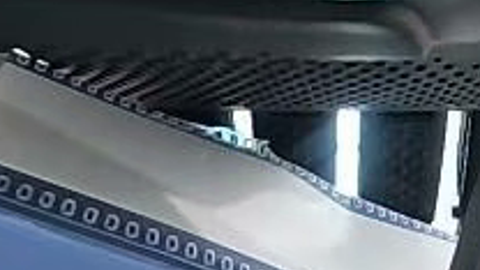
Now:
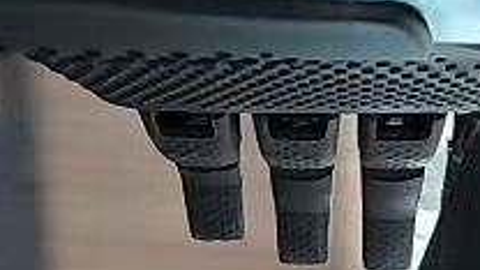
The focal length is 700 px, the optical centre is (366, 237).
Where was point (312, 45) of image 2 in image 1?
on the gripper
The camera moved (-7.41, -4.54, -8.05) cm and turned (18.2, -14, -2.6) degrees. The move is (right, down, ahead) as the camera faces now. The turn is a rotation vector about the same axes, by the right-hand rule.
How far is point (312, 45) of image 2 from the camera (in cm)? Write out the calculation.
In image 1: it moves with the camera, so can't triangulate
Depth by eye ≈ 6.5 cm
